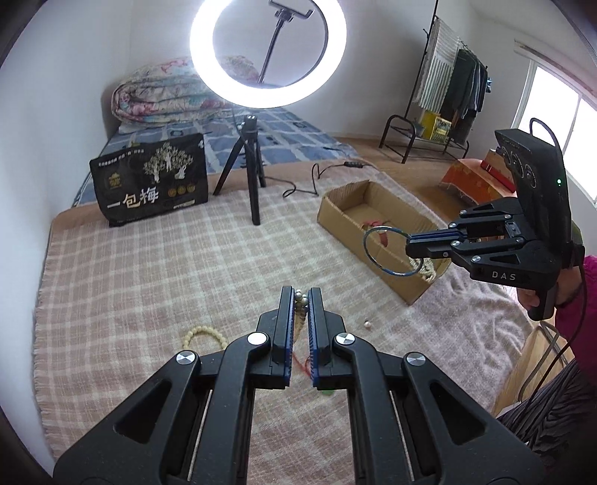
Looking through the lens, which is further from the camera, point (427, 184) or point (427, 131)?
point (427, 131)

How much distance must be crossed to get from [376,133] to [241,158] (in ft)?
6.44

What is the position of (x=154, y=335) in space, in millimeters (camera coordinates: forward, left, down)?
(237, 190, 132)

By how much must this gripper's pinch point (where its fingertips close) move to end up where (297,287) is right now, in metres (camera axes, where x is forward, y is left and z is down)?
(0.212, 0.003, 0.043)

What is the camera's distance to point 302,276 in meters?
0.36

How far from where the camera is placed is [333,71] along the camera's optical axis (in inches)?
13.14

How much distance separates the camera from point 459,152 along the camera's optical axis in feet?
8.24

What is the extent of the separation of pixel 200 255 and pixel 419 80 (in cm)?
211.1

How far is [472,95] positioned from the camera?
1.44 m

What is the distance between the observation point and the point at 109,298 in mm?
250

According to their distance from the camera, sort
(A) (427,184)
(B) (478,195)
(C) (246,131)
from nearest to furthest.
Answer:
(C) (246,131)
(B) (478,195)
(A) (427,184)

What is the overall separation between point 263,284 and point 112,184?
337 millimetres

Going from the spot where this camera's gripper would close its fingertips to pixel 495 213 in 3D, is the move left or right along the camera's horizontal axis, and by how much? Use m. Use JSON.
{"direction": "right", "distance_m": 0.196}

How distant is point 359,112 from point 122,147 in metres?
1.93

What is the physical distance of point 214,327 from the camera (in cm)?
27.0

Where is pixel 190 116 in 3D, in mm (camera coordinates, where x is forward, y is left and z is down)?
(887, 510, -559)

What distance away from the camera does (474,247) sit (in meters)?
0.14

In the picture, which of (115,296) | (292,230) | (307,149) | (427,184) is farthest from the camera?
(427,184)

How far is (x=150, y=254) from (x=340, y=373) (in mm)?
376

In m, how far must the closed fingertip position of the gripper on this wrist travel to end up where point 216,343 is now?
0.19

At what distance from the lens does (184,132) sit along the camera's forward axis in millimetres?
780

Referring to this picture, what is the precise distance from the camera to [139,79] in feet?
2.00

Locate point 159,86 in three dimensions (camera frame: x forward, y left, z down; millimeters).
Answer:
(698, 602, -642)

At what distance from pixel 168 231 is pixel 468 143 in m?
3.37

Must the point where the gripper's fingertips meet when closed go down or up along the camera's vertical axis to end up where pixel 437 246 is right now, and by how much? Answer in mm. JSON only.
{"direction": "up", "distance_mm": 25}

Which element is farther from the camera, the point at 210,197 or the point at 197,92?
the point at 197,92

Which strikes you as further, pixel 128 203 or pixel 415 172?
pixel 415 172
